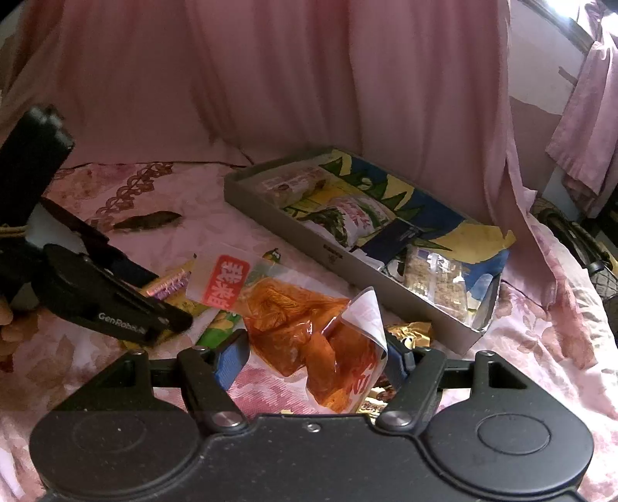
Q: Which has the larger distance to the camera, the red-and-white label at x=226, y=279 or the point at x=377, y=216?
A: The point at x=377, y=216
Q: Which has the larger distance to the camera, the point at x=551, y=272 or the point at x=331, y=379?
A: The point at x=551, y=272
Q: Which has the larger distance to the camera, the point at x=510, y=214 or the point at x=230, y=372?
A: The point at x=510, y=214
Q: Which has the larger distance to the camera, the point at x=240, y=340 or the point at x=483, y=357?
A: The point at x=240, y=340
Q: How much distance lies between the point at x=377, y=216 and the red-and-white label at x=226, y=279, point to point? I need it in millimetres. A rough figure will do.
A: 298 mm
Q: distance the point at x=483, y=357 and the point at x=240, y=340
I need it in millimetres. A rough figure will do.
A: 94 mm
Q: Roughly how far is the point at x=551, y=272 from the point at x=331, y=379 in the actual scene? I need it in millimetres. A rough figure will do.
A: 378 mm
